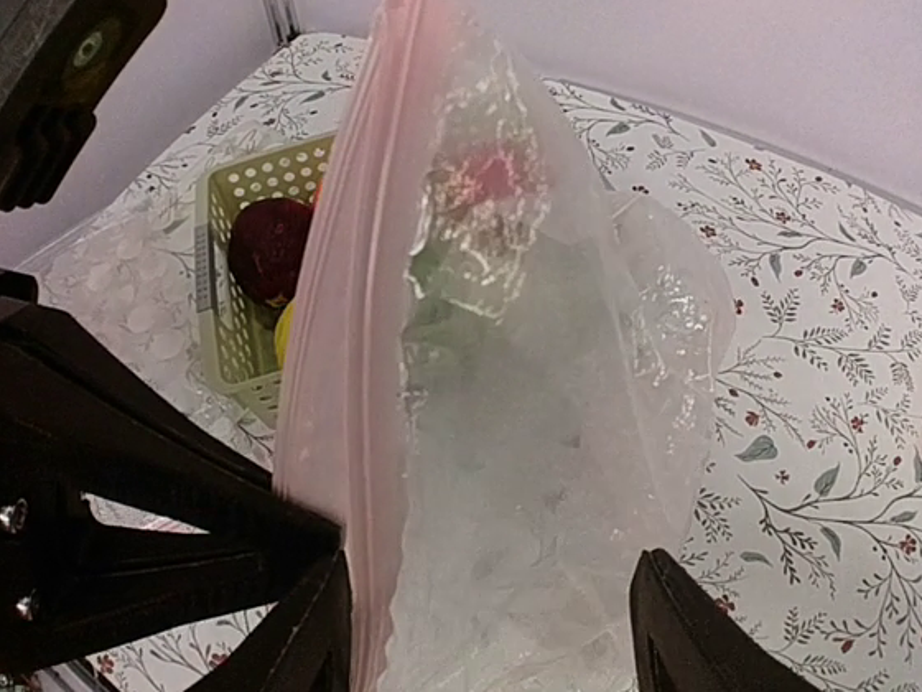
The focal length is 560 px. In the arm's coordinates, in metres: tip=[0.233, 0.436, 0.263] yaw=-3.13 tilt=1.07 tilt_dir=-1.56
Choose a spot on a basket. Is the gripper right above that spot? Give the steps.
Basket: at (288, 168)
Where the gripper would land: (497, 629)
Error right in the image ≈ -0.160 m
Error up in the image ≈ 0.332 m
Image right, in the arm's axes = (cos(yaw), sin(yaw)) = (cos(-3.13), sin(-3.13)) = (-1.000, -0.012)
Image up, in the arm's axes = (-sin(yaw), cos(yaw)) = (0.012, -1.000)
Move = error right * image right + error up * image up = -0.160 * (-1.000, -0.012) + 0.332 * (0.012, -1.000) = (0.164, -0.330) m
New position = tip + move = (0.233, 0.436) + (0.164, -0.330) = (0.397, 0.106) m
Length of the move = sqrt(0.164^2 + (-0.330)^2) = 0.369 m
Lined up (within 0.02 m)? 0.369 >= 0.02, so no
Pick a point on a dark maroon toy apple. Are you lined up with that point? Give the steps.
Dark maroon toy apple: at (270, 229)
Where the gripper would land: (497, 629)
Error right in the image ≈ -0.158 m
Error up in the image ≈ 0.261 m
Image right, in the arm's axes = (cos(yaw), sin(yaw)) = (cos(-3.13), sin(-3.13)) = (-1.000, -0.012)
Image up, in the arm's axes = (-sin(yaw), cos(yaw)) = (0.012, -1.000)
Move = error right * image right + error up * image up = -0.158 * (-1.000, -0.012) + 0.261 * (0.012, -1.000) = (0.161, -0.259) m
New position = tip + move = (0.233, 0.436) + (0.161, -0.259) = (0.394, 0.177) m
Length of the move = sqrt(0.161^2 + (-0.259)^2) = 0.305 m
Lined up (within 0.02 m)? 0.305 >= 0.02, so no
